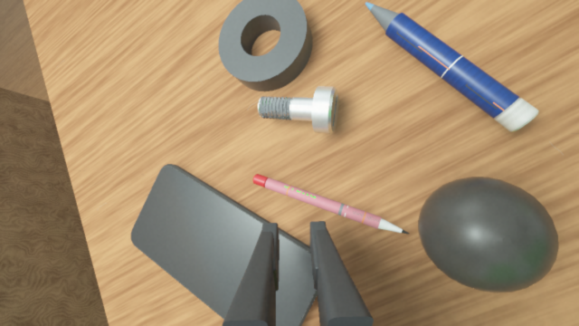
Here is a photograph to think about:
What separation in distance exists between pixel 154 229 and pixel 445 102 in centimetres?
23.3

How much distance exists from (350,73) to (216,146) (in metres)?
0.118

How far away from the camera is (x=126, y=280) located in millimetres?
222

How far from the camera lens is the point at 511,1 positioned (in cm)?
15.7

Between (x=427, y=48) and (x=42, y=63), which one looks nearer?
(x=427, y=48)

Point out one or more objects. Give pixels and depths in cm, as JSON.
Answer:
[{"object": "ball", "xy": [488, 234], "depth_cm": 10.3}, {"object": "bolt", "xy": [305, 109], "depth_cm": 16.6}, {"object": "marker", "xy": [455, 70], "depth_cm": 14.9}, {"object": "phone", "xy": [216, 244], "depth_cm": 19.0}, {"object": "pen", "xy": [326, 204], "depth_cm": 16.9}]

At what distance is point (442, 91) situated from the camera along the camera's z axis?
16.3cm

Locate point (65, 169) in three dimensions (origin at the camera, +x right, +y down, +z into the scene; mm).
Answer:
(-492, 15, 563)

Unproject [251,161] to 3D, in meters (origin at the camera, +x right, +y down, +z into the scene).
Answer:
(-0.029, -0.001, 0.198)

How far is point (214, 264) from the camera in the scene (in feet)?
0.618

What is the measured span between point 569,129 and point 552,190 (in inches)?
1.38

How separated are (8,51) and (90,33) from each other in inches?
76.59

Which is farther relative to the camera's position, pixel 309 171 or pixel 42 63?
pixel 42 63

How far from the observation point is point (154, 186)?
0.214m

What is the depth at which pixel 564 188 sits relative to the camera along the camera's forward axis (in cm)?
13.9

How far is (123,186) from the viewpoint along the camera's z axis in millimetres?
235

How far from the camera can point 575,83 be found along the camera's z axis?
0.143 meters
